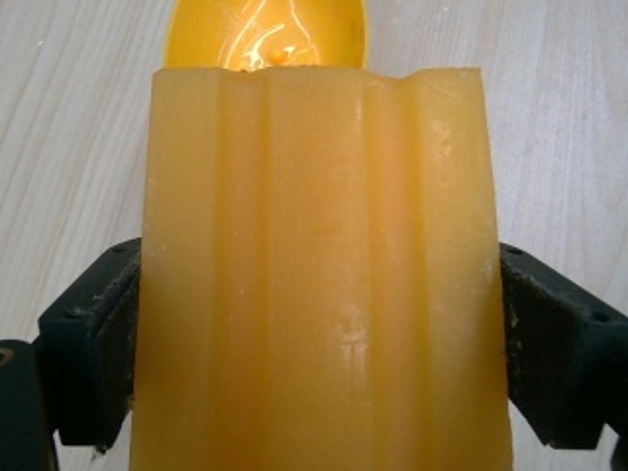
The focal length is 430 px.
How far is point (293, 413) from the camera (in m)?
0.075
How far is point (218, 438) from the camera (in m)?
0.077
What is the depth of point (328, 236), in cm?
7.9
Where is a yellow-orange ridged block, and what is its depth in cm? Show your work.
Position in the image: (320, 336)
Edges: (142, 268), (497, 268)
Span in the image = 497 - 142 = 355 px
Physical span ~ 6.8 cm
Distance = focal length * physical span / span in the image = 430 * 6.8 / 355 = 8.2 cm
